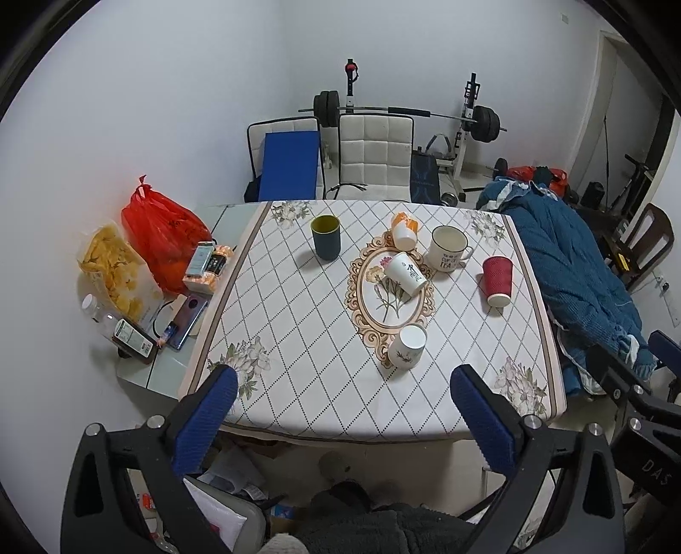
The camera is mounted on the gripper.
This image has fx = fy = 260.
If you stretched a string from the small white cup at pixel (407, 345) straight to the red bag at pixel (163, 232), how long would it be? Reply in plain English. From the small white cup at pixel (407, 345) to the red bag at pixel (163, 232) it is 657 millimetres.
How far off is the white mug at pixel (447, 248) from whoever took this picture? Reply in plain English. Measured from the camera, the white mug at pixel (447, 248) is 582 millimetres away.
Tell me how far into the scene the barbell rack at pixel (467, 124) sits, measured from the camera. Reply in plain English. The z-distance from the camera to the barbell rack at pixel (467, 124) is 1681 millimetres.
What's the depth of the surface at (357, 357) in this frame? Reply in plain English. Measured from the camera, the surface at (357, 357) is 526 millimetres away.
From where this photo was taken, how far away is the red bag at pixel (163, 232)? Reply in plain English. Measured from the camera, the red bag at pixel (163, 232) is 571 millimetres away.
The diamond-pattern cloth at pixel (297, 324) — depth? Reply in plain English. Along the camera's viewing axis, the diamond-pattern cloth at pixel (297, 324) is 577 millimetres out.
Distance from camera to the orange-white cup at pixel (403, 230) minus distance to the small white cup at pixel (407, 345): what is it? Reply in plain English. The orange-white cup at pixel (403, 230) is farther from the camera than the small white cup at pixel (407, 345) by 205 millimetres.
